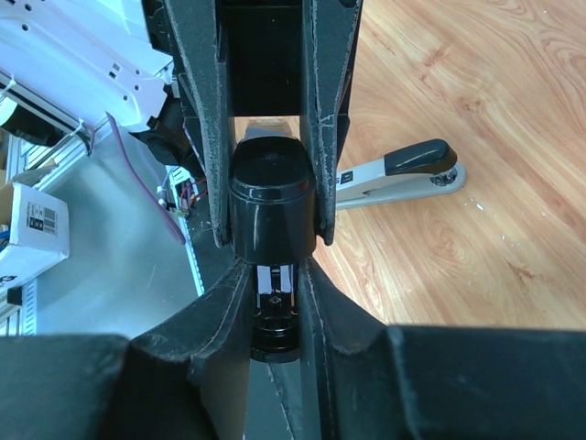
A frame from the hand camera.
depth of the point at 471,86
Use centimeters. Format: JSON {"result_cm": 45.5}
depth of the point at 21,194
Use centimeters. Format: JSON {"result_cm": 65.0}
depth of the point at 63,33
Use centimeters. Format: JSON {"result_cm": 37.1}
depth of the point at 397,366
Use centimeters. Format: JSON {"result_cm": 3.5}
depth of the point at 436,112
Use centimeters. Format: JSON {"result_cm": 46.4}
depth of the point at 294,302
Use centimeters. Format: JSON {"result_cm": 13.0}
